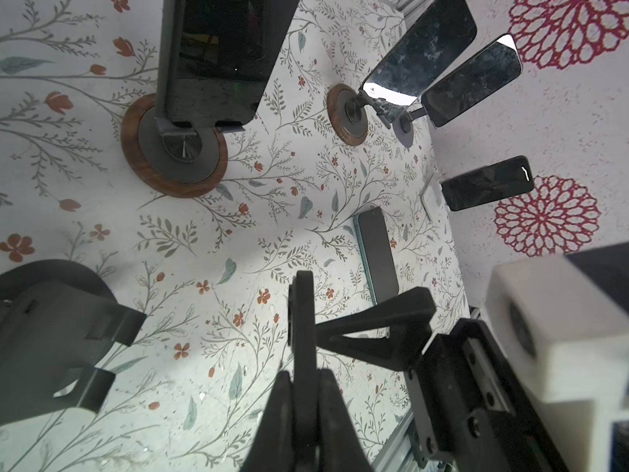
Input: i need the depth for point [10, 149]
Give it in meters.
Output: 0.176 meters
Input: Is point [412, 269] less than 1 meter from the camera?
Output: yes
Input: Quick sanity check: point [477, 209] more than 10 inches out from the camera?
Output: yes
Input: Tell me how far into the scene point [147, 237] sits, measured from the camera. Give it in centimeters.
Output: 22.7 centimeters
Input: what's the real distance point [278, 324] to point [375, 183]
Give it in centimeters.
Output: 28.5 centimeters
